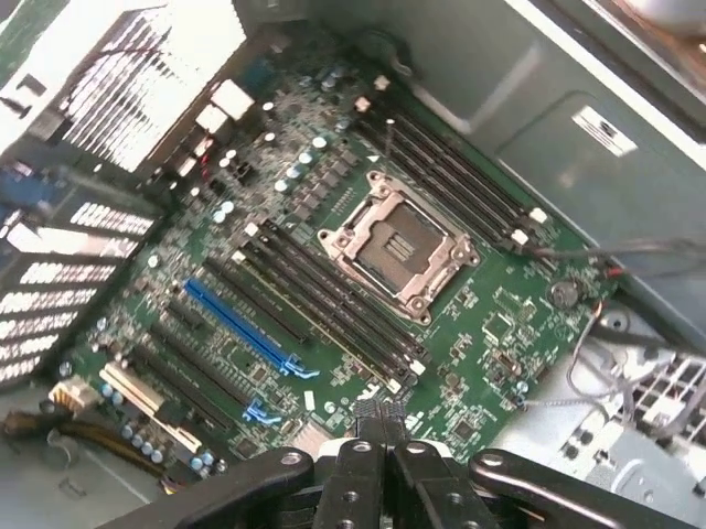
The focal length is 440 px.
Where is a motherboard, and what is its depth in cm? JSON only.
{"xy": [339, 263], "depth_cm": 31.2}
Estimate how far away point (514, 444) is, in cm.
33.1
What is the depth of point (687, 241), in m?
0.231
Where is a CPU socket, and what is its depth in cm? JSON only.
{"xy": [395, 245], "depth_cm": 31.5}
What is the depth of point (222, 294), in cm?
31.3
